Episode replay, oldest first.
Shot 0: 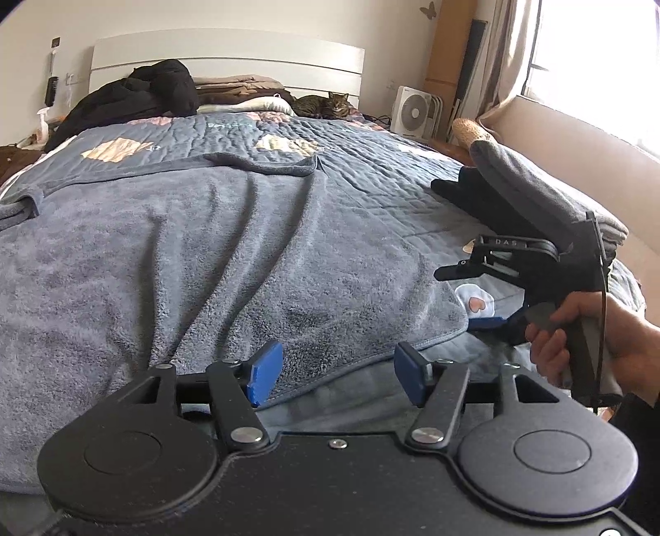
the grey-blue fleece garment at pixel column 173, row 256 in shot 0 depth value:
32.0 centimetres.
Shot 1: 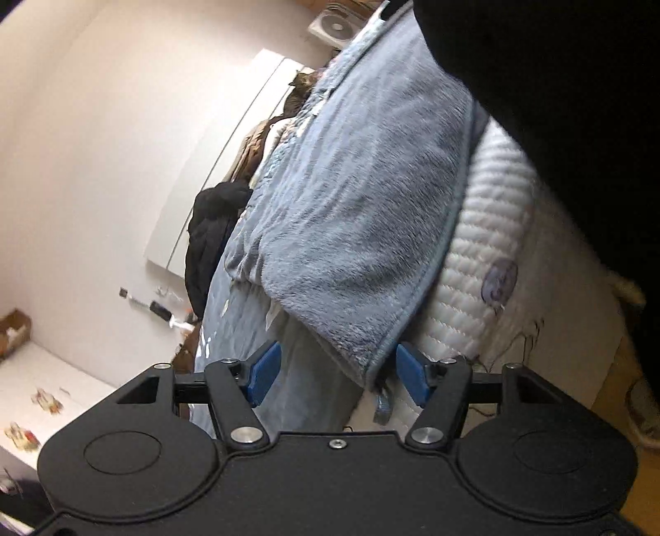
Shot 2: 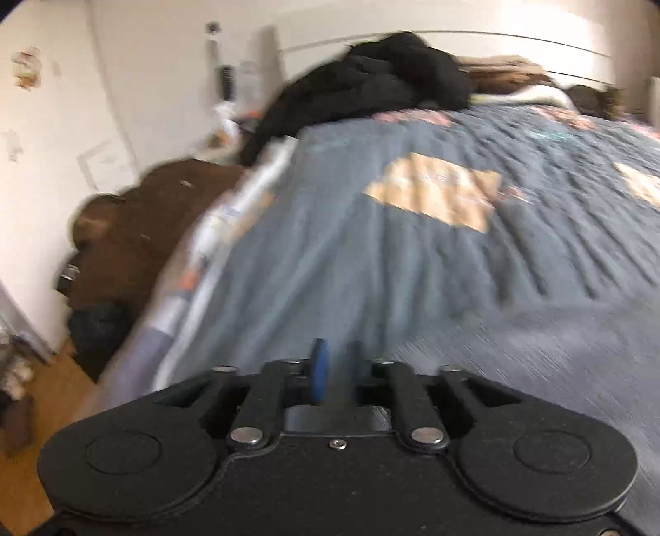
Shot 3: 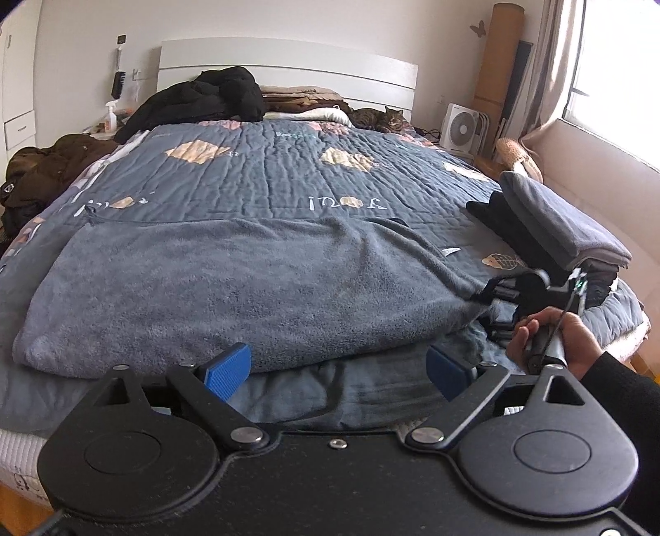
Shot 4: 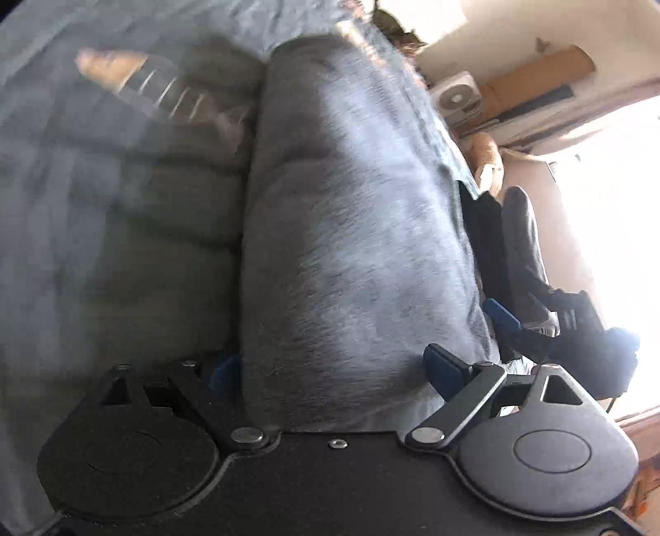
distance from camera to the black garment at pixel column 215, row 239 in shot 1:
152.1 centimetres.
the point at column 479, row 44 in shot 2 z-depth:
95.9 centimetres.
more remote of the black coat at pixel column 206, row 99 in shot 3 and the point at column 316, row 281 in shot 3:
The black coat at pixel column 206, row 99 in shot 3.
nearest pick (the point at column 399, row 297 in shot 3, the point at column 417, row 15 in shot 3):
The point at column 399, row 297 in shot 3.
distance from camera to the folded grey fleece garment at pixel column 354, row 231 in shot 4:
15.7 centimetres.
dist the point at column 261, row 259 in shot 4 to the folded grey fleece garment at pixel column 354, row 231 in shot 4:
5.0 centimetres.
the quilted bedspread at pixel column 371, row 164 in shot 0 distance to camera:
81.0 centimetres.
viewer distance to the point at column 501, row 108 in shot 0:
140.4 centimetres.
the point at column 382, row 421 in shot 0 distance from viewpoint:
20.9 centimetres.
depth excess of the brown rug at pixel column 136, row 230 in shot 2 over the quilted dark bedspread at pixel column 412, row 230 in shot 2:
24.3 centimetres.
